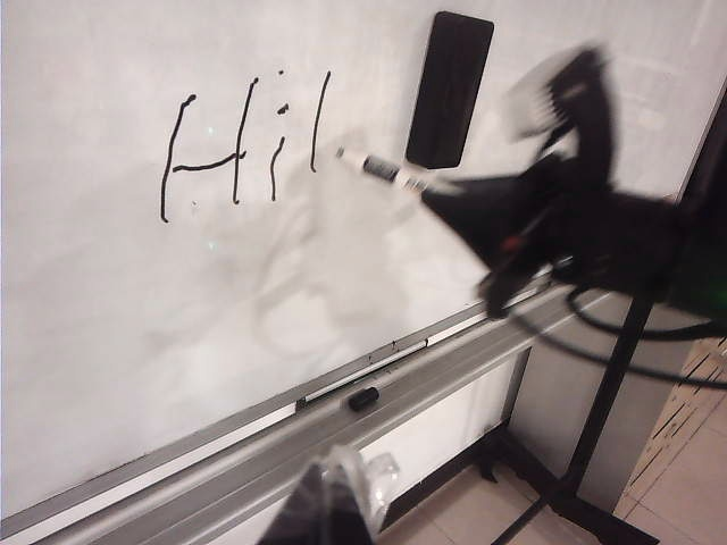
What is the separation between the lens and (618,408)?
4.556 ft

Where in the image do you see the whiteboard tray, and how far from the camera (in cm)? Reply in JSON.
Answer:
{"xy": [477, 353], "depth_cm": 65.7}

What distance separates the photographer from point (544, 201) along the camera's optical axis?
0.301 meters

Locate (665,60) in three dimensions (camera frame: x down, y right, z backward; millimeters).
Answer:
(-308, 421, -748)

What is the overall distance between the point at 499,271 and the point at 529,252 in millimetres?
21

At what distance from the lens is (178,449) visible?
0.434 meters

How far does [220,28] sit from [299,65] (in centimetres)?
6.1

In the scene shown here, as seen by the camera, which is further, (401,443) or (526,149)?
(401,443)

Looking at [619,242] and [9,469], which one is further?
[9,469]

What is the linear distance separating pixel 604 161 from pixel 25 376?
36.0cm

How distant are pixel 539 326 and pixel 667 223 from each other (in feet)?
1.580

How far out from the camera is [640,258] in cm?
26.7

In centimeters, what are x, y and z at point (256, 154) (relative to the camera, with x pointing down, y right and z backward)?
(-8.3, -8.1, -35.9)

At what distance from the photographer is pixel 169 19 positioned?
0.930ft

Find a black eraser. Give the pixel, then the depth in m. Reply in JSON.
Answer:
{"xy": [451, 90], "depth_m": 0.434}

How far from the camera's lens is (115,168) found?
29.9cm

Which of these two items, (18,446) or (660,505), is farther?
(660,505)

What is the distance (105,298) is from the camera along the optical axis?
33.2 cm

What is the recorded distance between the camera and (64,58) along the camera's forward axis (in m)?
0.258
